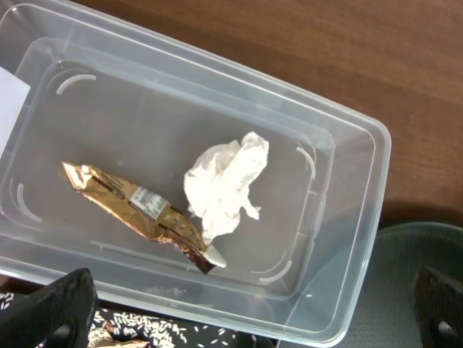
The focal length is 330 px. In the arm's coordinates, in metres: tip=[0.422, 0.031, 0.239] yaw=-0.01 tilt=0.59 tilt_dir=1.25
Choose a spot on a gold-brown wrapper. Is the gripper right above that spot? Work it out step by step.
Gold-brown wrapper: at (138, 207)
Spot straight below the gripper: (208, 228)
Error right in the picture ≈ -0.063 m
Error up in the picture ≈ 0.019 m
Picture right, in the arm's axes = (cos(yaw), sin(yaw)) = (cos(-0.01), sin(-0.01)) = (1.000, -0.010)
Picture up, in the arm's axes = (-sin(yaw), cos(yaw)) = (0.010, 1.000)
Move = error right * picture right + error up * picture up = -0.063 * (1.000, -0.010) + 0.019 * (0.010, 1.000) = (-0.063, 0.020) m
Target = tip + move = (0.422, 0.031) + (-0.063, 0.020) = (0.359, 0.051) m
Distance to move = sqrt((-0.063)^2 + 0.020^2) = 0.066 m
Lined up (within 0.02 m)? 0.066 >= 0.02, so no
